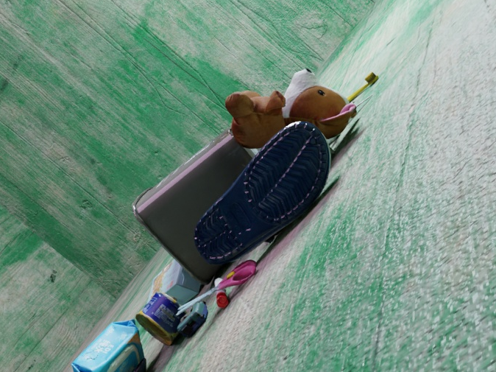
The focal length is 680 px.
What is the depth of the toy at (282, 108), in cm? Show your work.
Opposite edges: (232, 135), (355, 106)
Real size across the line of sight ≈ 20.0 cm
Apparent size = √((355 − 232)² + (135 − 106)²) = 126 px
Distance = focal length × real size ÷ apparent size = 680 × 20.0 ÷ 126 = 107.9 cm
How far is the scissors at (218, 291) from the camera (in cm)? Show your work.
Opposite edges: (179, 315), (255, 261)
Real size across the line of sight ≈ 12.9 cm
Apparent size = √((255 − 179)² + (315 − 261)²) = 93 px
Distance = focal length × real size ÷ apparent size = 680 × 12.9 ÷ 93 = 94.3 cm
